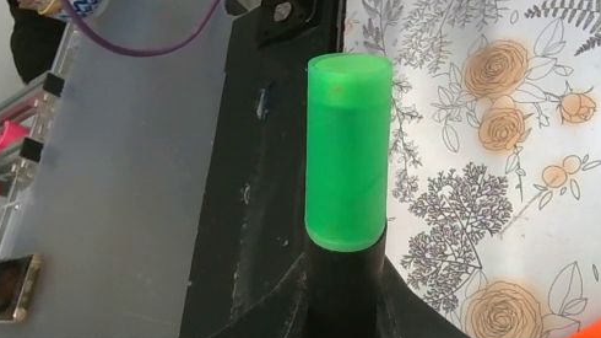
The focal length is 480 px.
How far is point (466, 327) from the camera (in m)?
0.243
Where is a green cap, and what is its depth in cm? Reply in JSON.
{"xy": [350, 85], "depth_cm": 7.8}
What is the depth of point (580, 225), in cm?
22.8
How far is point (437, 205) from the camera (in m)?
0.276
